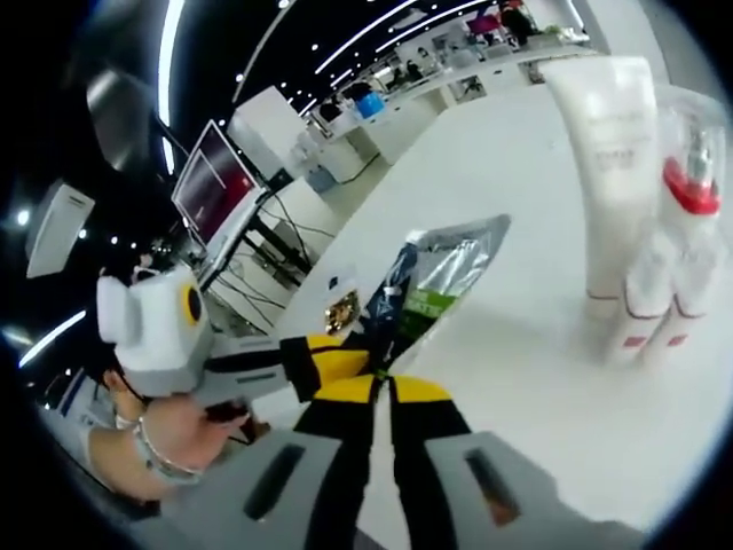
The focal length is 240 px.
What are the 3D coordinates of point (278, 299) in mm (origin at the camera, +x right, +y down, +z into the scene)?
(-797, 241, 1788)

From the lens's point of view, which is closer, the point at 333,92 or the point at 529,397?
the point at 529,397

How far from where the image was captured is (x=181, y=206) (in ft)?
1.86

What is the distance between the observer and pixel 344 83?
4269mm

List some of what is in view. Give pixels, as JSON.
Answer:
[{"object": "tall white tube", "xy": [609, 160]}]

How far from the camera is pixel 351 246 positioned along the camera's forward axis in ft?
1.54

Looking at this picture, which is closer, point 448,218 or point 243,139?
point 448,218

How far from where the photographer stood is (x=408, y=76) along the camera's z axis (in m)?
3.83

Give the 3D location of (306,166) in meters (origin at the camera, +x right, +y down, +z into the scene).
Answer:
(-1.372, -1.945, 4.108)

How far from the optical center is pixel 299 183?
1.98 metres

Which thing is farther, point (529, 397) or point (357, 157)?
point (357, 157)

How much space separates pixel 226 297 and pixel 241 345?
1714 millimetres

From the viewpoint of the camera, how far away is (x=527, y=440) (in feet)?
0.38

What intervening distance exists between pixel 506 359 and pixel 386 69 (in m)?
5.73

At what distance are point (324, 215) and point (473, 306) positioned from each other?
209.0 centimetres

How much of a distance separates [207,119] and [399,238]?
4.94 metres

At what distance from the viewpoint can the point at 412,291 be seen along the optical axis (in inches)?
7.20

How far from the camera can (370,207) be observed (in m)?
0.54
